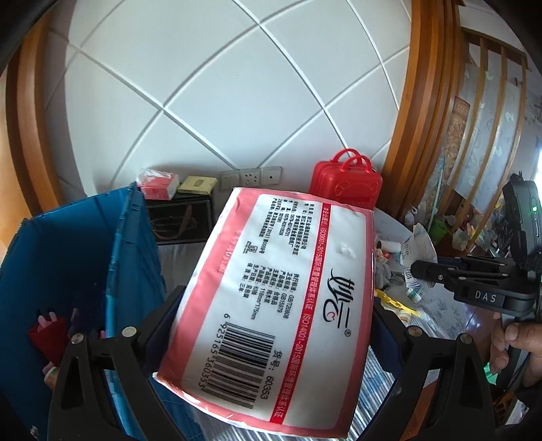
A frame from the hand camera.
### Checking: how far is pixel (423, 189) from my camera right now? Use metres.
about 1.152 metres

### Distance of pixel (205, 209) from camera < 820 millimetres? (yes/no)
yes

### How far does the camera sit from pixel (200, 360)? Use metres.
about 0.068 metres

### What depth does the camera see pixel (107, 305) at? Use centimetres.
about 17.9 centimetres

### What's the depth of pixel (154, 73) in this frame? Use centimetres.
about 42.9 centimetres

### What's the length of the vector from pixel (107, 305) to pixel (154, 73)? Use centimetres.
about 64.4 centimetres

